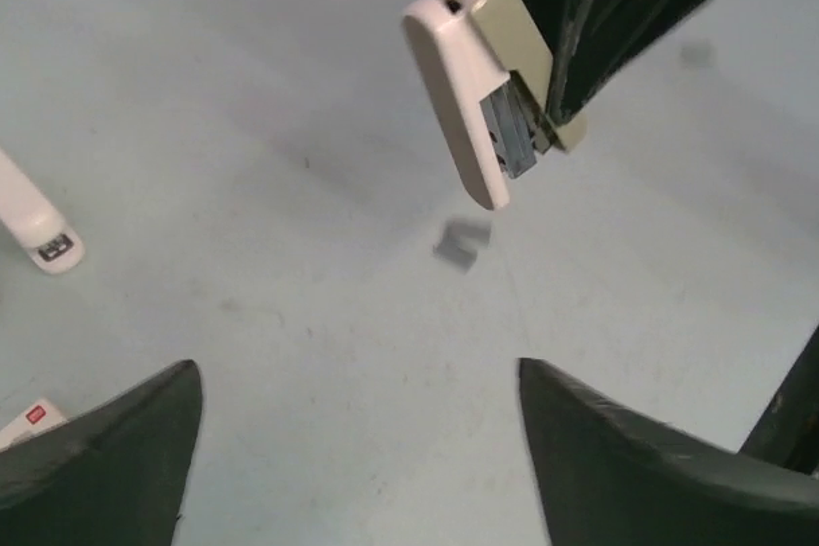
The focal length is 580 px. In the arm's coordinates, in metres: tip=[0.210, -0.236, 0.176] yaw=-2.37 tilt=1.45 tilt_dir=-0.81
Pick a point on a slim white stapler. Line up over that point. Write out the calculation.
Slim white stapler: pixel (15, 202)
Where the gripper would land: (352, 517)
Offset right in the picture ≈ -0.195 m
Offset up in the picture ≈ 0.163 m
Picture right, in the arm's axes = (cos(yaw), sin(yaw)) = (cos(-2.37), sin(-2.37)) = (-0.717, -0.697)
Picture up, in the arm's axes = (-sin(yaw), cos(yaw)) = (0.697, -0.717)
Move = offset right × picture right + offset up × picture up = -0.195 × (-0.717, -0.697) + 0.163 × (0.697, -0.717) = (0.253, 0.019) m
Target = tip + move = (0.210, -0.236) + (0.253, 0.019) = (0.463, -0.217) m
Distance to move = √(0.253² + 0.019²) = 0.254 m
Lined up to begin with (within 0.02 m)? 0.254 ≥ 0.02, so no
